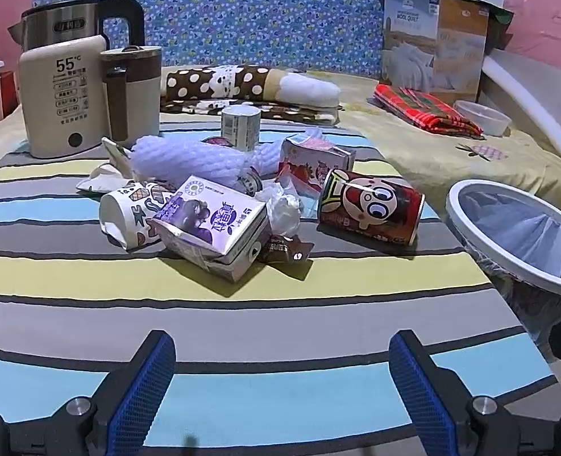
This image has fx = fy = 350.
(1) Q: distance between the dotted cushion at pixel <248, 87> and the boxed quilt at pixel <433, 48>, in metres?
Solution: 0.812
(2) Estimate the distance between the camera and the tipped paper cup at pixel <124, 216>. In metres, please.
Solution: 0.250
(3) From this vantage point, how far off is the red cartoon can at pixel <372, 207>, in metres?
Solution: 0.279
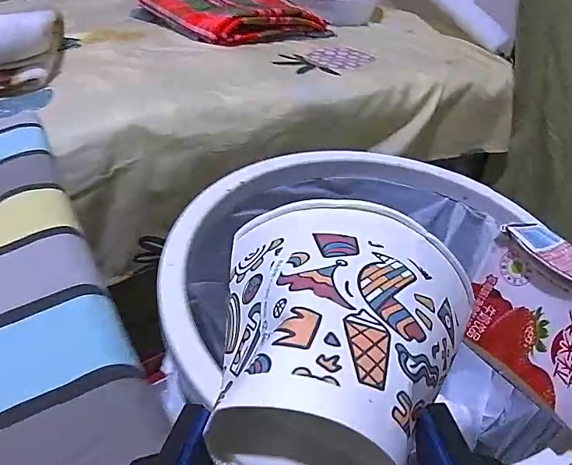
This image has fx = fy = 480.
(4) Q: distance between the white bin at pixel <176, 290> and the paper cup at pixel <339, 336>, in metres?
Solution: 0.117
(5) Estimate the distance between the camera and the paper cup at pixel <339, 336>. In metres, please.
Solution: 0.108
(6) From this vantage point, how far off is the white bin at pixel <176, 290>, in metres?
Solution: 0.208
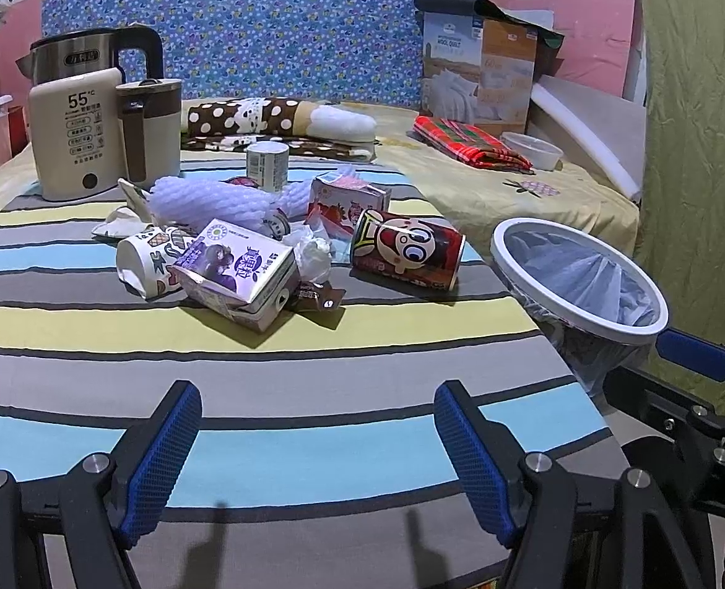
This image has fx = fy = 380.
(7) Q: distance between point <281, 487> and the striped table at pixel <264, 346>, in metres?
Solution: 0.098
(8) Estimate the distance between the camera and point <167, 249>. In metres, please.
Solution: 0.252
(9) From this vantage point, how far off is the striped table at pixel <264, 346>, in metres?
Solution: 0.234
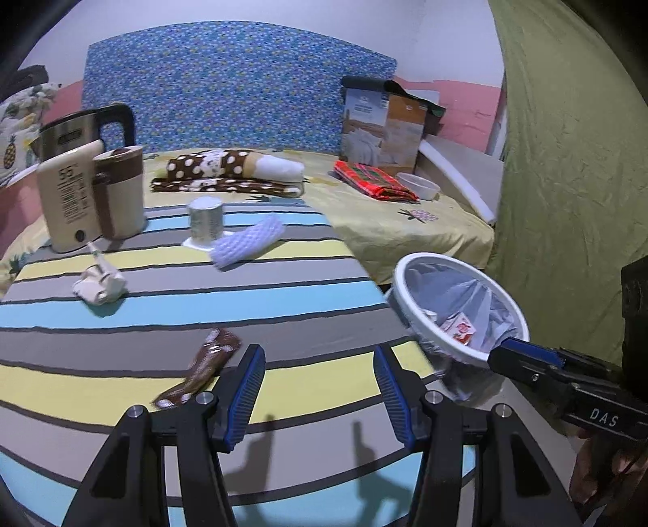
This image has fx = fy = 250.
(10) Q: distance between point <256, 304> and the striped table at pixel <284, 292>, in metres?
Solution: 0.036
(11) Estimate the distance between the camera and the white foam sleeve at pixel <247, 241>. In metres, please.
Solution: 0.298
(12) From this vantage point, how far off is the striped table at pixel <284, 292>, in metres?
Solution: 0.274
